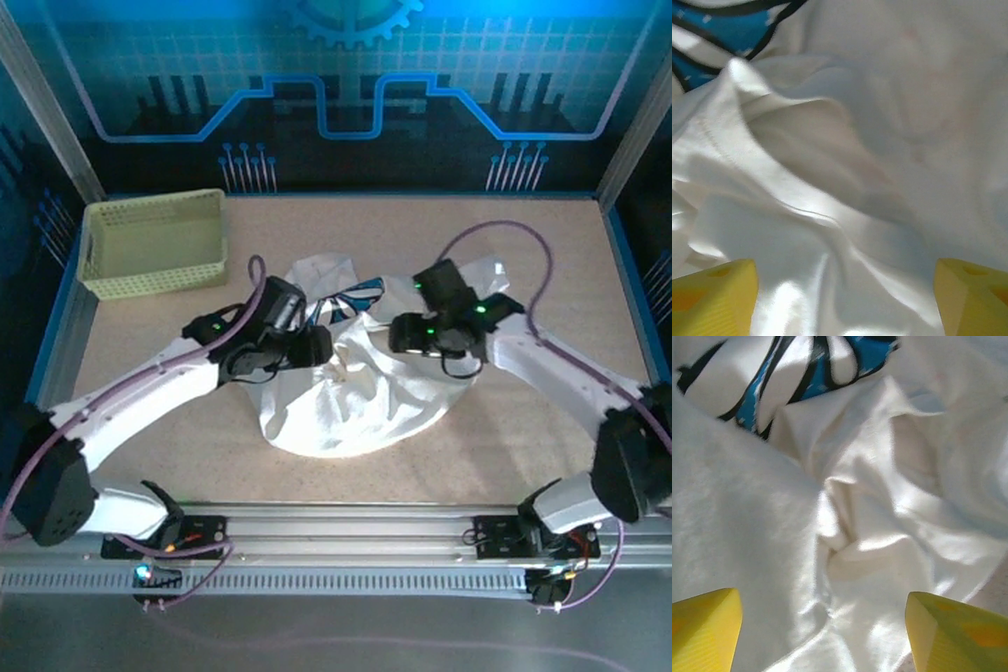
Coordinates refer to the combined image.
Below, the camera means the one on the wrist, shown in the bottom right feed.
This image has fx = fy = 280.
[request] From the camera's point of view, which is nearer: the spot at (980, 502) or the graphic near (798, 368)?
[reply] the graphic near (798, 368)
[request] How far off is the spot at (818, 356) from whoever took this picture?
[reply] approximately 18.0cm
[request] What's the range from the camera to the spot at (788, 411)?
[reply] approximately 18.9cm
[request] What's the camera's distance to the spot at (946, 605)?
[reply] approximately 8.1cm
[request] The spot at (979, 450) or the spot at (893, 596): which one is farther away from the camera?
[reply] the spot at (979, 450)
[request] From the graphic near (798, 368), how far is the spot at (893, 596)?
[reply] approximately 17.1cm
[request] How far is the spot at (807, 507) from where the picture was taken?
[reply] approximately 14.0cm
[request] In the actual world, the spot at (946, 605) is how far from the spot at (788, 411)?
[reply] approximately 15.7cm
